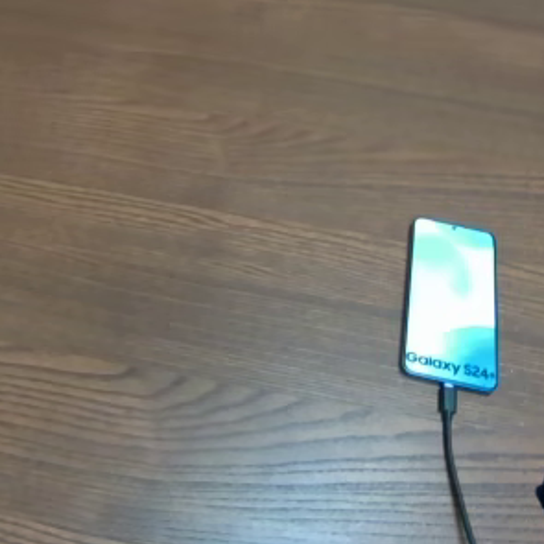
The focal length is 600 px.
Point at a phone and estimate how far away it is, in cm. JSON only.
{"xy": [452, 305], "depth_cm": 49.8}
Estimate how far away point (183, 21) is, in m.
0.69
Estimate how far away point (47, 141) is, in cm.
57.1
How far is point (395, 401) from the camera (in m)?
0.46
